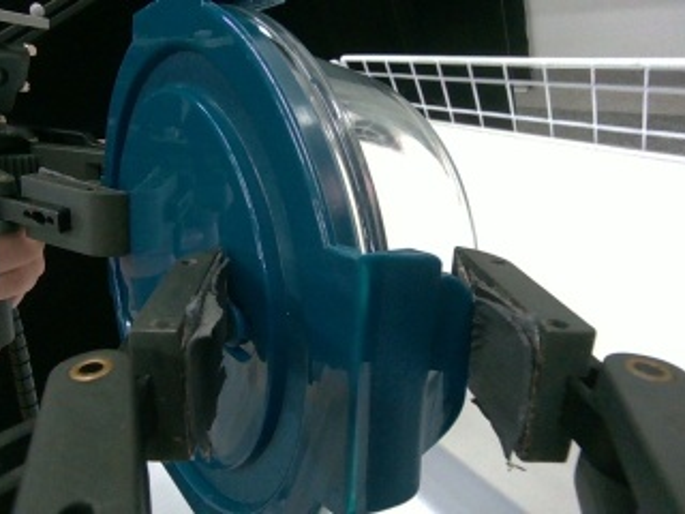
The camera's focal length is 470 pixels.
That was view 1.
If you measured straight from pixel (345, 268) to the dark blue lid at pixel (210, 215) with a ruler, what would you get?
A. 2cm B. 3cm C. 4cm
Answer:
C
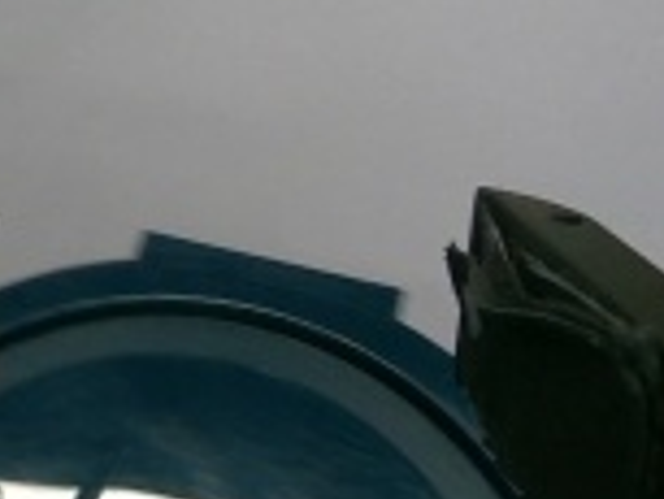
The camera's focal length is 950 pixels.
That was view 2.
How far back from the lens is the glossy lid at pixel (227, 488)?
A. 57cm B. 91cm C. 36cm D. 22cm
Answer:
D
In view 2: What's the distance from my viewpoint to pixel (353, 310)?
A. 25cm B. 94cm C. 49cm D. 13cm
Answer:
A
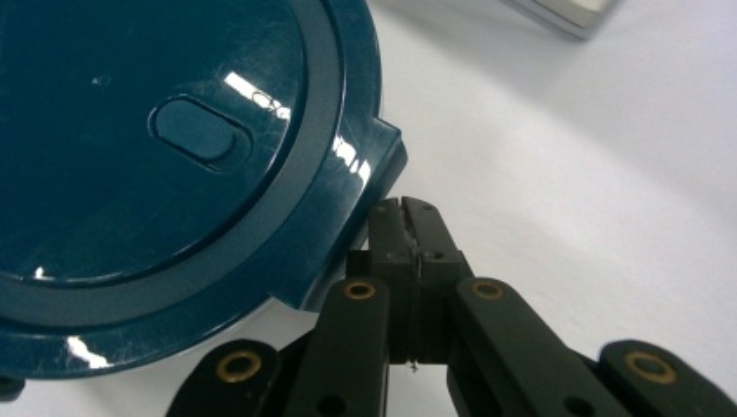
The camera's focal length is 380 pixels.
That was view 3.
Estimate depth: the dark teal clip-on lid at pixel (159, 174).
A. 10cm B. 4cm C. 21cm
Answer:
A
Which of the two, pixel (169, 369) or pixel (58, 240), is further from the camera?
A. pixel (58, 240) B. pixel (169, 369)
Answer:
B
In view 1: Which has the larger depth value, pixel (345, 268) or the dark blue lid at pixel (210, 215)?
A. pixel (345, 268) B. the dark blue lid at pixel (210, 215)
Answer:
B
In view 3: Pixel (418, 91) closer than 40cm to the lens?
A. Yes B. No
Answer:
A
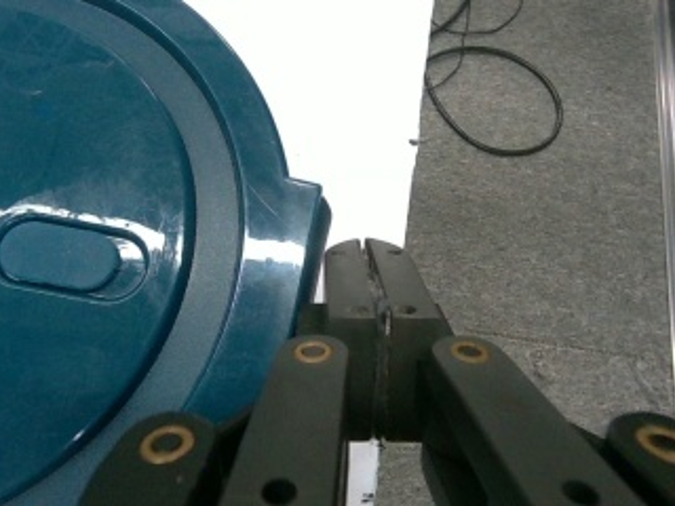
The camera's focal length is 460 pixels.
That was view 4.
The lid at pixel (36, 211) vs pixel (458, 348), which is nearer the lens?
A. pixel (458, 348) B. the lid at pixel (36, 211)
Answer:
A
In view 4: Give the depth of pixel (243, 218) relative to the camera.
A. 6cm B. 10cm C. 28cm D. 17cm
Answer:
B
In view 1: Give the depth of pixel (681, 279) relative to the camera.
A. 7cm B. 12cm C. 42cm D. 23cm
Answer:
C
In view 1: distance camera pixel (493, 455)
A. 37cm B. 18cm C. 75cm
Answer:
A
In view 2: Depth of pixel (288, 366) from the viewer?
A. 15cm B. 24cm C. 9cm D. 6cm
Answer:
B
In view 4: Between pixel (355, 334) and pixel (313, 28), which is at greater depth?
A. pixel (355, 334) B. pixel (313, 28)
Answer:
B
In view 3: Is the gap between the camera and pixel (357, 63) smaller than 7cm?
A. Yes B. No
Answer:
B
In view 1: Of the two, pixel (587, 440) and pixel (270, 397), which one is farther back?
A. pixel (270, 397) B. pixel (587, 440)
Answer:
A
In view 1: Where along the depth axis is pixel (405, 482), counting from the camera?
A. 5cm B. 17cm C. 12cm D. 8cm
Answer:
D
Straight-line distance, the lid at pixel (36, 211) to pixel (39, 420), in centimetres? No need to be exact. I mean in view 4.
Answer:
4cm.
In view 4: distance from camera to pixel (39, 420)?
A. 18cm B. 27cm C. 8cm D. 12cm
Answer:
C
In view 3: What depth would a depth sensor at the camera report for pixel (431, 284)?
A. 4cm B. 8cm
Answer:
B
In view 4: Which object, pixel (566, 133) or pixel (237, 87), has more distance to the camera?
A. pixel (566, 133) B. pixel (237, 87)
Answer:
A
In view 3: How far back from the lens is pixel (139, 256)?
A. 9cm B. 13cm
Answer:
A
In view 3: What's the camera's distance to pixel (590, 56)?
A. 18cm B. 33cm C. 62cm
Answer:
A
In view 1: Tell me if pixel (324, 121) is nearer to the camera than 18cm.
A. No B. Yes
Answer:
B
